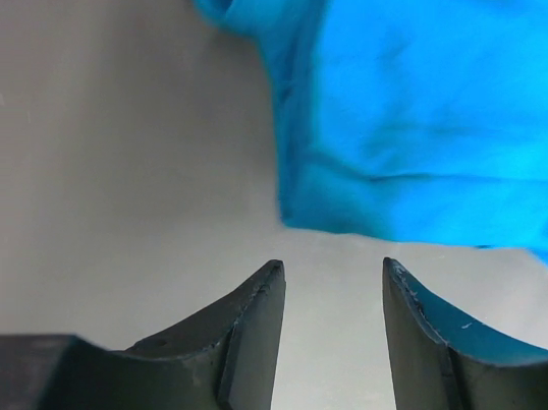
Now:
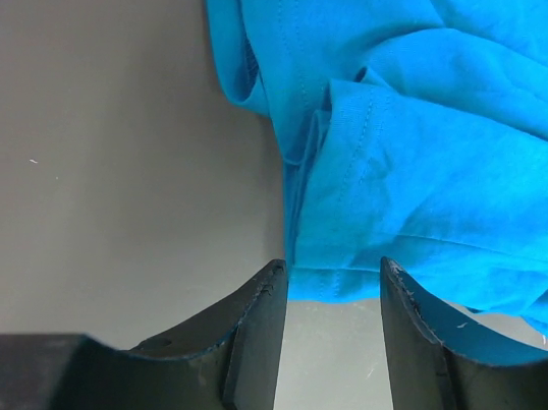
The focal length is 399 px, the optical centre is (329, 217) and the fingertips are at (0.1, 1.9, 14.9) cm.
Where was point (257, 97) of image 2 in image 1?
[240, 8]
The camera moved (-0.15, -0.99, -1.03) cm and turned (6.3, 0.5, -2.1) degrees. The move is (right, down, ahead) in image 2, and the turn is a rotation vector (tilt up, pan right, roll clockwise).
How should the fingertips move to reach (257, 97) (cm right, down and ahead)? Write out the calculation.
Same point in image 1: (240, 8)
Lens distortion: small
Corrected for the turn = (240, 8) rotated by (-6.3, -0.5, 2.1) degrees = (247, 58)
Disparity in y = 58 - 97 = -39 px
Pixels from centre = 58 - 217 = -159 px
Depth = (focal length · move down - pixels from centre · move ahead) / disparity = (399 · (-0.99) - (-159) · (-1.03)) / (-39) = (-395.01 - 163.77) / (-39) = -558.78 / (-39) = 14.3 cm
Right of the camera = (x - centre x) · depth / focal length = (257 - 329) · 14.3 / 399 = -2.6 cm
Down from the camera = (y - centre y) · depth / focal length = (97 - 217) · 14.3 / 399 = -4.3 cm
Offset = (right, down, depth) - fingertips = (-2.6, -4.3, 14.3) - (0.1, 1.9, 14.9) = (-2.7, -6.2, -0.6) cm
If I closed now, would that point be between the fingertips? no
